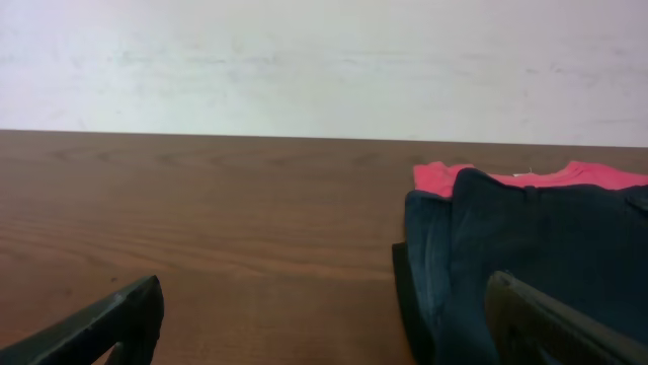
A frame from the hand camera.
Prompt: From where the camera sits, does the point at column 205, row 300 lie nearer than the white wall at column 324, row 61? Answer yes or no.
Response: yes

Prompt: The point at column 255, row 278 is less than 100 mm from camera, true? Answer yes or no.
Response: no

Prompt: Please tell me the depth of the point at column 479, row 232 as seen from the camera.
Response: 33.1 cm

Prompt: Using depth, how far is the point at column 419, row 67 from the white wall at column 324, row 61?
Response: 15.5 cm

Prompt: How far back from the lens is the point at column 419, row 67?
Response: 52.9 cm

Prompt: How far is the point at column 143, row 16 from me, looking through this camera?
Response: 53.3 cm

